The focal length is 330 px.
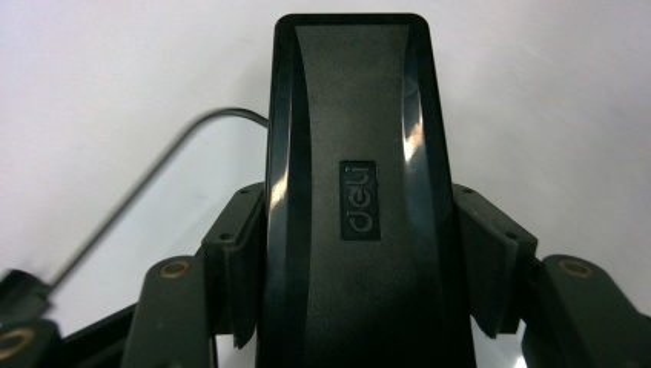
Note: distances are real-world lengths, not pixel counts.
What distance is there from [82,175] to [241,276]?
0.318 feet

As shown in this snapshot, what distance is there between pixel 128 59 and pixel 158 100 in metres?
0.028

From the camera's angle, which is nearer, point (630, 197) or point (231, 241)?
point (231, 241)

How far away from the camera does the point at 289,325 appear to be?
0.234 feet

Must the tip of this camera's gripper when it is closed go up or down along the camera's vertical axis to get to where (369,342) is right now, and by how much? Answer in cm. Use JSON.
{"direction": "down", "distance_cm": 2.6}

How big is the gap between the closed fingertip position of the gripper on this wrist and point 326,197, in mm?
35

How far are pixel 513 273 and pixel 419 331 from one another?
2.3 centimetres

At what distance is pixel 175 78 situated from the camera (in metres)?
0.139

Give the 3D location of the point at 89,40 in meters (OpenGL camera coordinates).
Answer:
(-0.105, 0.064, -0.147)

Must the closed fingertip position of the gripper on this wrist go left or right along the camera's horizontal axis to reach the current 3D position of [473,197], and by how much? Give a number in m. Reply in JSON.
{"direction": "right", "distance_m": 0.028}

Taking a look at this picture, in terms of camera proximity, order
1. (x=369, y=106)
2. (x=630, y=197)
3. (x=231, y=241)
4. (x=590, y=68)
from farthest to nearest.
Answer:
1. (x=590, y=68)
2. (x=630, y=197)
3. (x=369, y=106)
4. (x=231, y=241)

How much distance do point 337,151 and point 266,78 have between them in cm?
7.1

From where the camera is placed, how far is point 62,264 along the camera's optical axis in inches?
4.46

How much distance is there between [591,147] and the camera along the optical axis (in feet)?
0.414

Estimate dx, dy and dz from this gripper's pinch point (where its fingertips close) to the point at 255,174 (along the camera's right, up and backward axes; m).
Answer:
(-0.035, 0.011, -0.007)

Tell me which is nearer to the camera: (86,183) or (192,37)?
(86,183)

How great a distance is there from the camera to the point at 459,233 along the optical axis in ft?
0.256

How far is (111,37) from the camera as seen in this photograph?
148 millimetres

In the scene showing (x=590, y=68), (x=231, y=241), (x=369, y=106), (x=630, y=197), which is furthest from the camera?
(x=590, y=68)

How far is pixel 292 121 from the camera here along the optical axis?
0.087 meters

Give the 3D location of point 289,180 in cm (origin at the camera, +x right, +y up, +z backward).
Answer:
(-0.9, 0.1, -8.2)

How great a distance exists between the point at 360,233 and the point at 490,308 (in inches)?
1.22

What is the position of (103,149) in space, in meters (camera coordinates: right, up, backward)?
(-0.086, 0.014, -0.128)

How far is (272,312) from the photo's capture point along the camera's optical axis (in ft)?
0.237

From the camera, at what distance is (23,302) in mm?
107

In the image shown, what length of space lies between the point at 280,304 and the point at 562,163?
11.7cm

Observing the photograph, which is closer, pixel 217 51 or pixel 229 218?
pixel 229 218
